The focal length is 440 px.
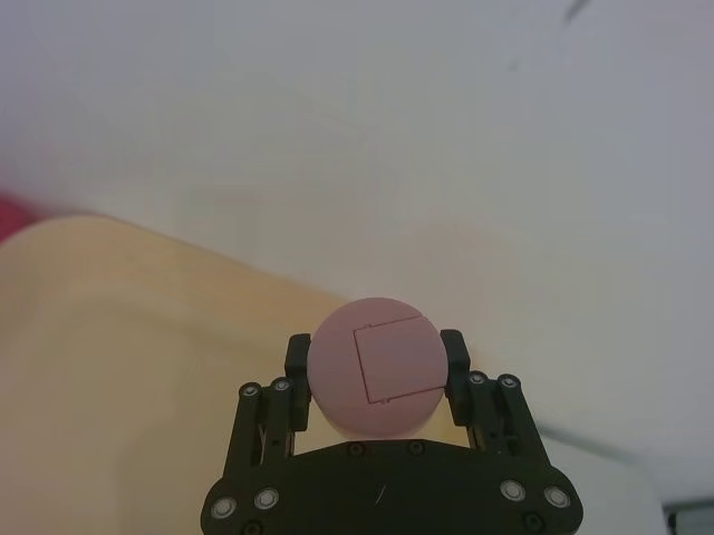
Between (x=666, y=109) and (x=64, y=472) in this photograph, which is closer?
(x=666, y=109)

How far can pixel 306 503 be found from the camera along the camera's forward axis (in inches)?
3.99

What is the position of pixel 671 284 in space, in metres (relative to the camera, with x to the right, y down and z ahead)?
(0.150, 0.008, 0.209)

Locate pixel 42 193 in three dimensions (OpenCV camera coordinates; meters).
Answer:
(-0.233, -0.055, 0.320)

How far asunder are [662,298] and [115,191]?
13.11 inches

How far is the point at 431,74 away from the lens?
16.7cm

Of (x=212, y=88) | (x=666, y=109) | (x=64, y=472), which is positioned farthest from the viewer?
(x=64, y=472)

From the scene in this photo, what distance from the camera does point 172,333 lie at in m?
0.342

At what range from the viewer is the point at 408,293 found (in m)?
0.284

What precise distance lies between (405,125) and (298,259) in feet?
0.430

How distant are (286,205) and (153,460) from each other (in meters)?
0.200

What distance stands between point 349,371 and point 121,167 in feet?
0.696

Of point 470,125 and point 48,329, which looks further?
point 48,329

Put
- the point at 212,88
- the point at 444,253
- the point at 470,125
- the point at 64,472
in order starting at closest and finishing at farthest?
the point at 470,125 < the point at 212,88 < the point at 444,253 < the point at 64,472

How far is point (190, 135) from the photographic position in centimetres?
23.5

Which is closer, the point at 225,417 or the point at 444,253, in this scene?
the point at 444,253

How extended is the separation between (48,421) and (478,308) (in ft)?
0.971

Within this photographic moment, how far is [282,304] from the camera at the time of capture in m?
0.333

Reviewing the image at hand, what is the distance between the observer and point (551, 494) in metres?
0.100

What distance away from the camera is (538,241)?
0.214m

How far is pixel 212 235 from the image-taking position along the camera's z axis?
0.297m

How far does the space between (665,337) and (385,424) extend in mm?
183

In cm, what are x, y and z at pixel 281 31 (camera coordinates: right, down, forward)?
(-3.1, -9.4, 17.4)
